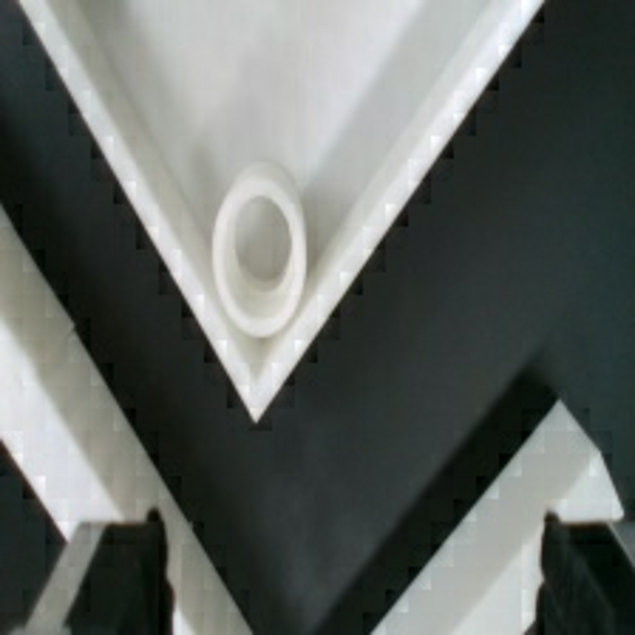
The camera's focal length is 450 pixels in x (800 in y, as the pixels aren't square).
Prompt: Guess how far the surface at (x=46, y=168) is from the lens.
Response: Approximately 17.4cm.

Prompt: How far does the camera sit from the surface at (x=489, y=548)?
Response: Approximately 18.6cm.

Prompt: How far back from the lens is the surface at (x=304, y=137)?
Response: Approximately 17.5cm.

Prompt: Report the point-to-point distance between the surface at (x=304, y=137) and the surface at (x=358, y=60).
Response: Approximately 2.6cm.

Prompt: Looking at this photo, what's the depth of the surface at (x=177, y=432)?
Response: Approximately 19.2cm.

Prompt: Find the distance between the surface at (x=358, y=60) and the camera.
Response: Approximately 17.1cm.

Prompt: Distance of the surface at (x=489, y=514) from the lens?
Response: Approximately 19.4cm.

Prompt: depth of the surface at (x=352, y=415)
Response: Approximately 19.5cm.

